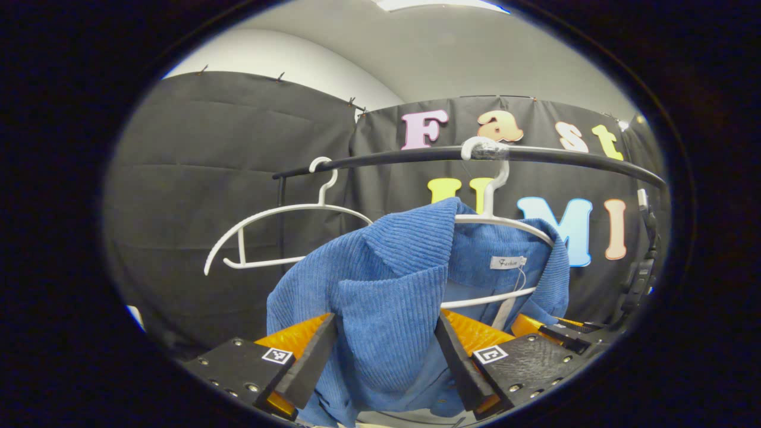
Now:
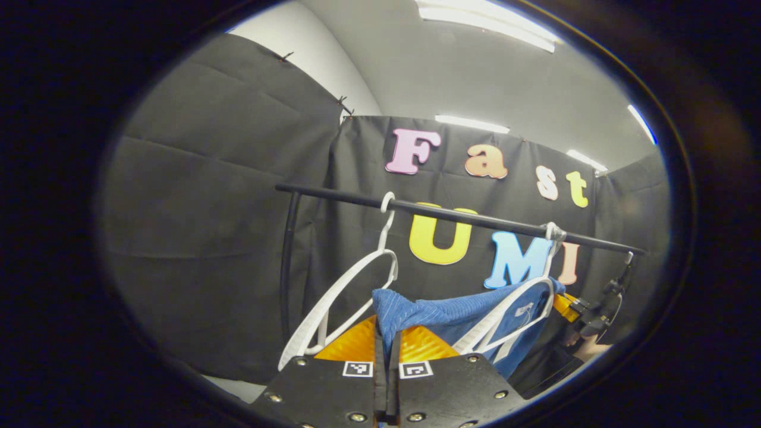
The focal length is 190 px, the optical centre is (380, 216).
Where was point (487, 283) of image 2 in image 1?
hidden
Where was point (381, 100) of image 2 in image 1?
[403, 97]
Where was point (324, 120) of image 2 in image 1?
[339, 122]
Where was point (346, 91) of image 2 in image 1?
[359, 94]
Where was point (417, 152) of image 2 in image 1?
[427, 132]
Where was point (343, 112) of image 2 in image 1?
[357, 111]
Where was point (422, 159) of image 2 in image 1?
[433, 137]
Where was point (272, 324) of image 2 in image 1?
hidden
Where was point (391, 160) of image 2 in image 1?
[404, 144]
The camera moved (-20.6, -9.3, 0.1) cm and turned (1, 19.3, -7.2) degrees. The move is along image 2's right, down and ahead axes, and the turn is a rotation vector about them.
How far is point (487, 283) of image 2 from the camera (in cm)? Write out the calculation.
In image 1: hidden, so can't triangulate
Depth by eye ≈ 74.5 cm
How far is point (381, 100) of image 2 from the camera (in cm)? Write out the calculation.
In image 1: (403, 97)
Lens distortion: too large to triangulate
Depth by eye ≈ 225.8 cm
